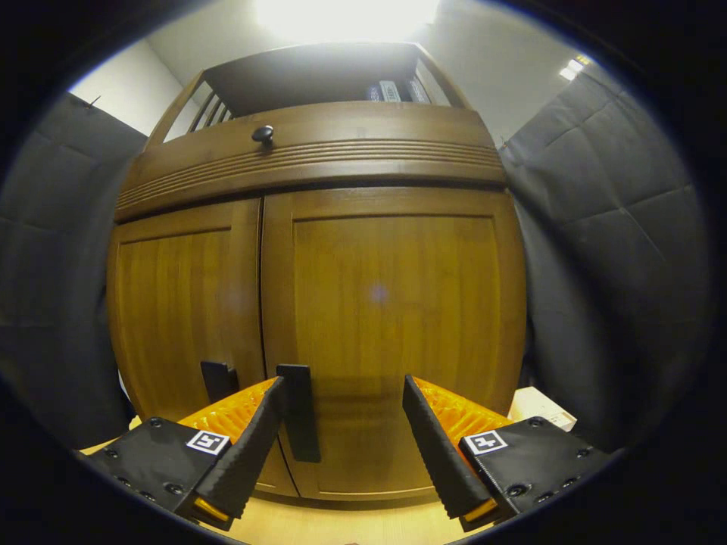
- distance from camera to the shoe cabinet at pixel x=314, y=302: 8.3 in
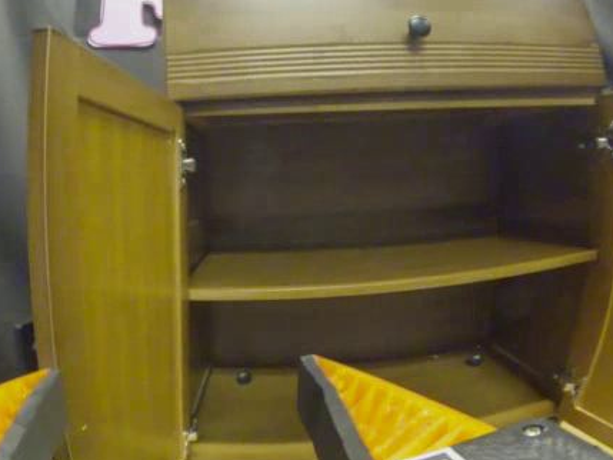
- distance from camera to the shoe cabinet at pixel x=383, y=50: 19.3 in
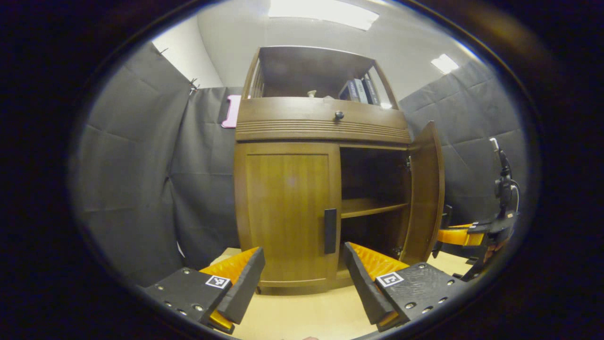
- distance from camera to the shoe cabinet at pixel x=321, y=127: 16.8 in
